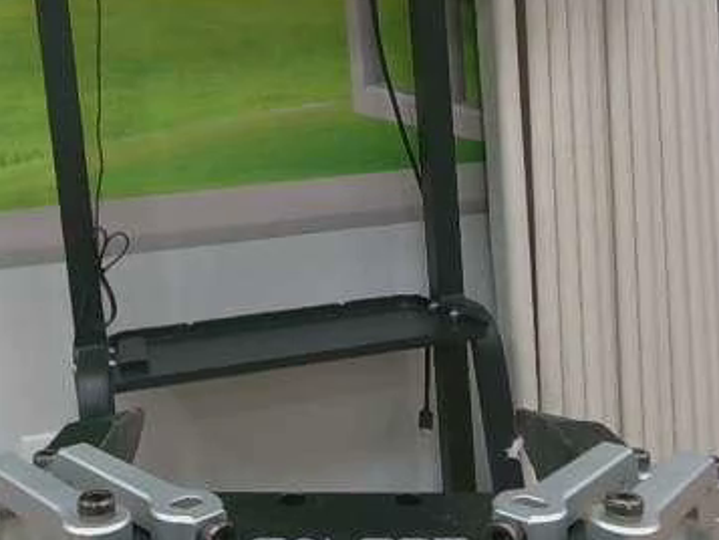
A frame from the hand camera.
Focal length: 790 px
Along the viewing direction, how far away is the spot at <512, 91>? It's 116.3 centimeters away.
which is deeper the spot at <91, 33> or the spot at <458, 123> The spot at <458, 123> is deeper.
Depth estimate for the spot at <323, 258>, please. Depth: 126.2 centimeters.
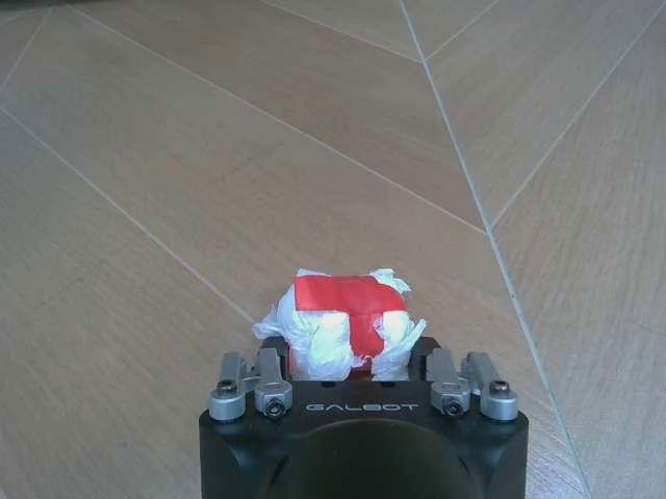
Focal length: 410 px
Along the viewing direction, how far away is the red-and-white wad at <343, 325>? It's 18.0 centimeters away.
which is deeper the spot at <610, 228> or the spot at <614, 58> The spot at <614, 58> is deeper.
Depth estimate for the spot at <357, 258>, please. Depth: 26.5 centimeters.
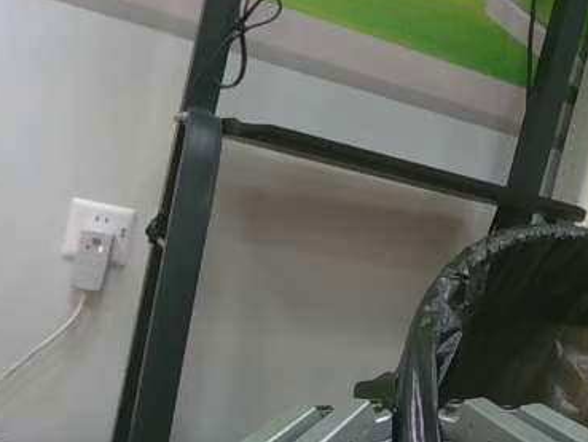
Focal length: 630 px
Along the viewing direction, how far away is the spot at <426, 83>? It's 103.6 centimeters away.
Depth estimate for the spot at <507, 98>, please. Depth: 107.4 centimeters.
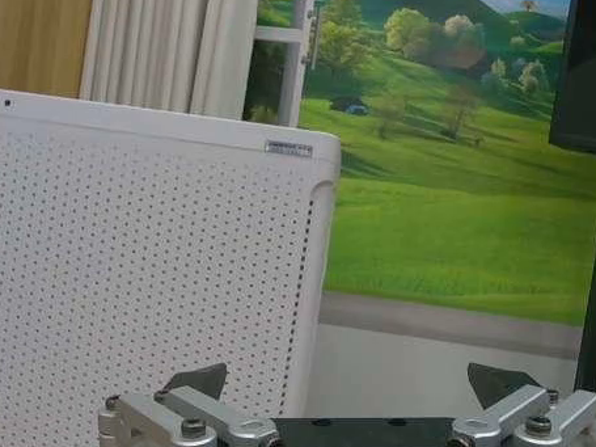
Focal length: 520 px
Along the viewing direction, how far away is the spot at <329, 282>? It's 128.6 centimeters away.
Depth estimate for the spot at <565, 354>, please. Depth: 122.5 centimeters.
